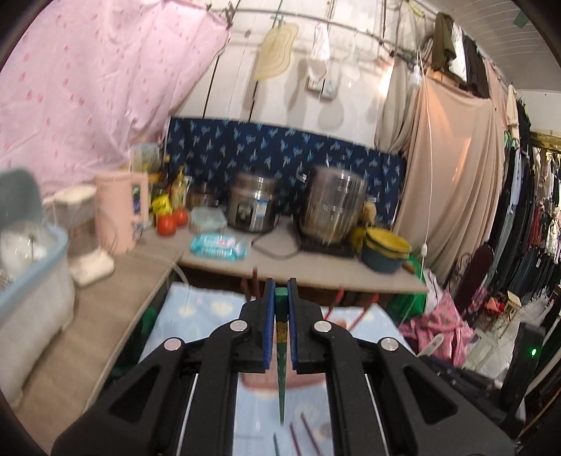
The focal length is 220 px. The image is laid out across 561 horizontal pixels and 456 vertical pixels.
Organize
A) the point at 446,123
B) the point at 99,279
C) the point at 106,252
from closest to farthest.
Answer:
the point at 99,279, the point at 106,252, the point at 446,123

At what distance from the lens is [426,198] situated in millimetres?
1088

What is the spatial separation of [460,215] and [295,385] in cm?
138.9

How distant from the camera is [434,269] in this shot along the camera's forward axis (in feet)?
4.03

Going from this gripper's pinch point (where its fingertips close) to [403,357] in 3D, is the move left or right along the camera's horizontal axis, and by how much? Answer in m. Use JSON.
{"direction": "right", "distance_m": 0.041}

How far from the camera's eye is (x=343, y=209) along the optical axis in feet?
2.92

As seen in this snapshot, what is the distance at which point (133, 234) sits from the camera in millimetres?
587

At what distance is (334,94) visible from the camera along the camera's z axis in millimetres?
1112

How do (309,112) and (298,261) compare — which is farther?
(309,112)

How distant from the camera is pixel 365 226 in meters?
1.07

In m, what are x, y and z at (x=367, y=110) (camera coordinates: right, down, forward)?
(0.562, -0.766, 1.179)

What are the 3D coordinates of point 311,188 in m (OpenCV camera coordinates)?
(0.133, -0.172, 0.929)

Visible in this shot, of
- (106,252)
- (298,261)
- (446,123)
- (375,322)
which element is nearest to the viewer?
(106,252)

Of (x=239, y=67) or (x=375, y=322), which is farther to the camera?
(x=239, y=67)

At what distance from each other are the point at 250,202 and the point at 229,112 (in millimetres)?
645

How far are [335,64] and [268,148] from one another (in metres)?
0.74

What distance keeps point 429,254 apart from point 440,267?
12.9 cm

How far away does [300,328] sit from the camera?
0.08 metres

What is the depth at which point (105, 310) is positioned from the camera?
0.34 metres

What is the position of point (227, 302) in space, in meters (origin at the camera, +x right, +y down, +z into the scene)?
(-0.149, 0.206, 0.561)

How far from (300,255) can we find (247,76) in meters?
1.08

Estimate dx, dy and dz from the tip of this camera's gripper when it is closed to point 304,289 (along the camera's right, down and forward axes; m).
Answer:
(0.097, 0.217, 0.723)

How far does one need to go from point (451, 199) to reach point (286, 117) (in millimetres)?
1178

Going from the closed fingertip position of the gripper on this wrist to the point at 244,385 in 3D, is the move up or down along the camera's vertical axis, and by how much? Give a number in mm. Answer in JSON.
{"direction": "down", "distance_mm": 270}

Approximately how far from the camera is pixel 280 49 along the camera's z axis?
821mm

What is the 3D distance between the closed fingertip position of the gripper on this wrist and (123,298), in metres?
0.48

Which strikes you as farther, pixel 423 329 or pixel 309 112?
pixel 309 112
